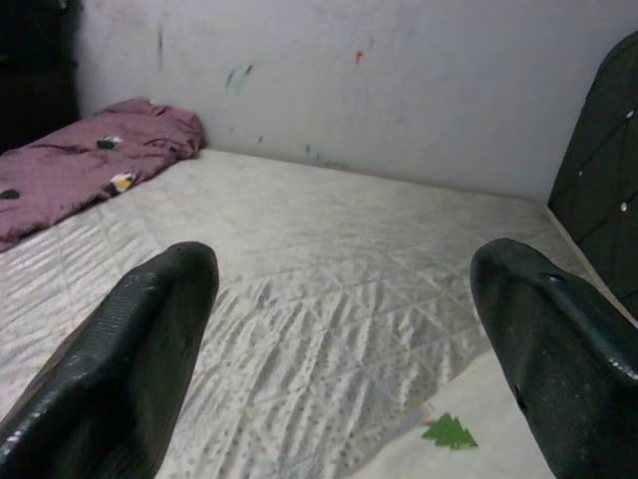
From the lens, the point at (337, 259) is about 90.8 cm away.
Of the point at (431, 431) and the point at (135, 216), the more remote from the camera is the point at (135, 216).
In this photo, of the point at (252, 262) and the point at (98, 142), the more distant one is the point at (98, 142).
